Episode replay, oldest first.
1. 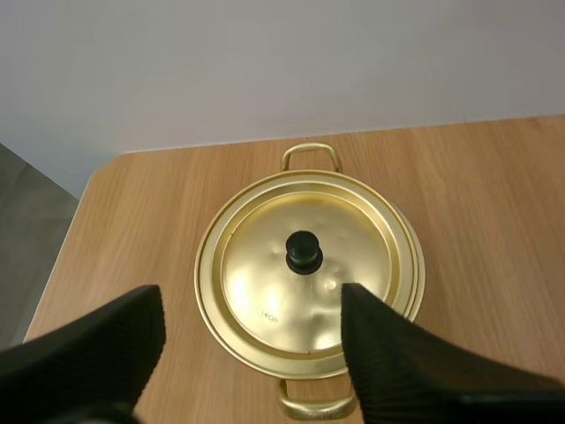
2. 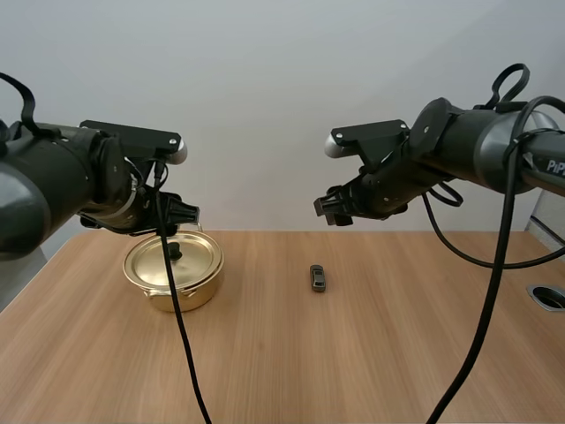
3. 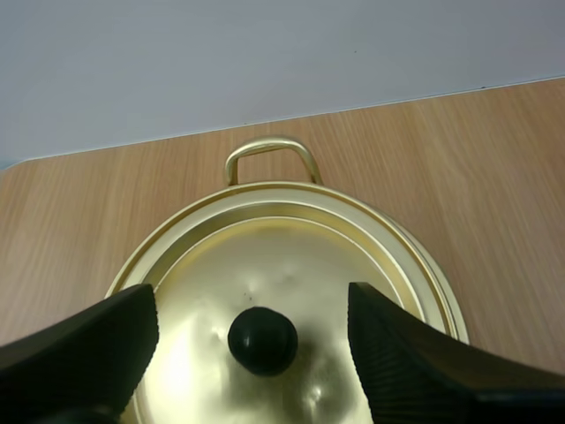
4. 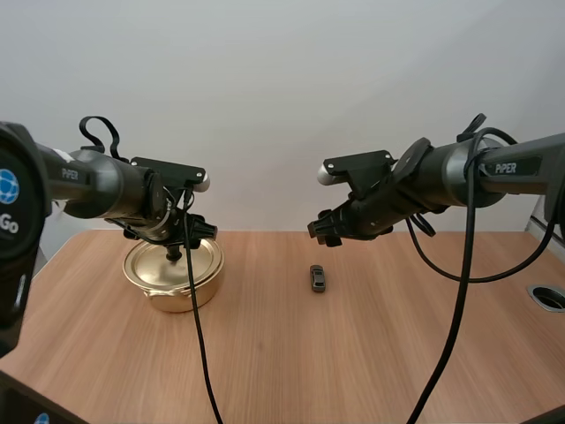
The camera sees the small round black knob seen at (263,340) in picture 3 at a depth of 136 millimetres.
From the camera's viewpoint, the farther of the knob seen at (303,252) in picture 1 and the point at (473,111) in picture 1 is the point at (473,111) in picture 1.
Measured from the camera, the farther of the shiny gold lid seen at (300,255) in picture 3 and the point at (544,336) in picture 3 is the point at (544,336) in picture 3.
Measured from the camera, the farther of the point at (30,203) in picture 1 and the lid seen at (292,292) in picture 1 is the point at (30,203) in picture 1.
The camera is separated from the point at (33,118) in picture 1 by 410 millimetres.
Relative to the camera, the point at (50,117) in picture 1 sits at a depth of 408 millimetres.
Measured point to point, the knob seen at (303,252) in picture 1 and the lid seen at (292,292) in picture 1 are 31 millimetres apart.
